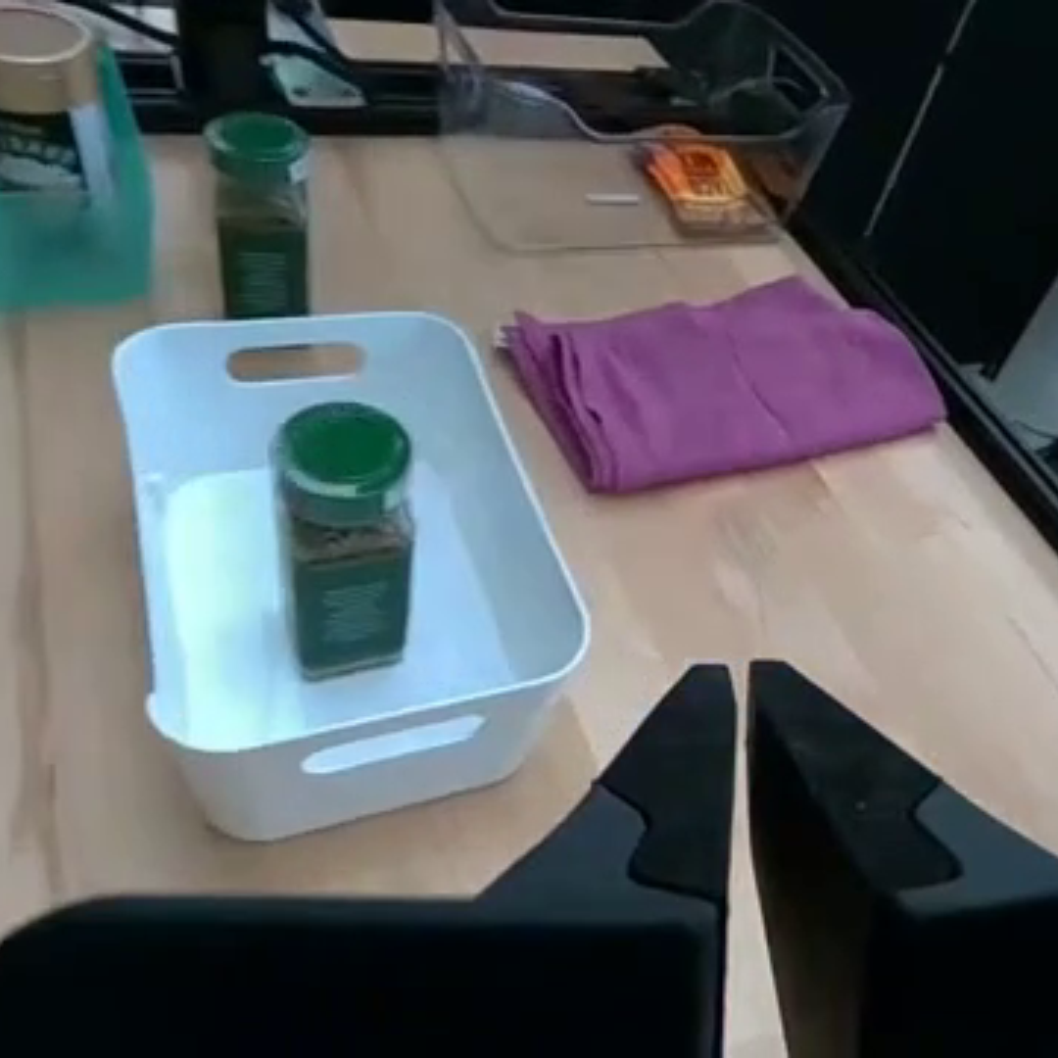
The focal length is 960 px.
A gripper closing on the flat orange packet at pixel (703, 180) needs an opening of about 2.1 in.
